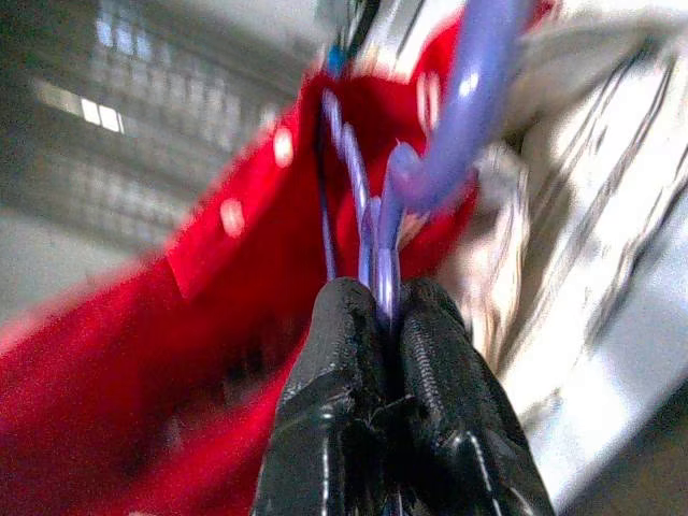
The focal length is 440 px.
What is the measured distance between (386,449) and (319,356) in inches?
0.64

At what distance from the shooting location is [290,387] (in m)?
0.07

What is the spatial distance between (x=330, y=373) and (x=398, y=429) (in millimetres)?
13

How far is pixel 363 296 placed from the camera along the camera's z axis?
3.22 inches

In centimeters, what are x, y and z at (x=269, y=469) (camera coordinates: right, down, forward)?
(-1.0, 2.8, 5.7)

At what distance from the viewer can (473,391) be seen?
0.06 metres

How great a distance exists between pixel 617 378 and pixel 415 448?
0.13 meters

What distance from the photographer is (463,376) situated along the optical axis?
64mm

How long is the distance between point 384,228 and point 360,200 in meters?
0.04

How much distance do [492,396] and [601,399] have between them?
0.420 feet

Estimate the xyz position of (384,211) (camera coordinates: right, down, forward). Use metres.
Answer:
(0.007, -0.008, 0.079)

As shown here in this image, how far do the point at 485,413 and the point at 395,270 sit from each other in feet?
0.11

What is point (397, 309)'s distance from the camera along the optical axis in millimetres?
81

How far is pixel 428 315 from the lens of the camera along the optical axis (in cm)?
7.5

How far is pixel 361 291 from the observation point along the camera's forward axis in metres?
0.08

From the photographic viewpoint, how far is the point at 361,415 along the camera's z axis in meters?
0.06

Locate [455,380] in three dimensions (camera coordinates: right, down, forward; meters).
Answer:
(0.016, 0.018, 0.063)

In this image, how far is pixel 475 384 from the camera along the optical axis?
63mm
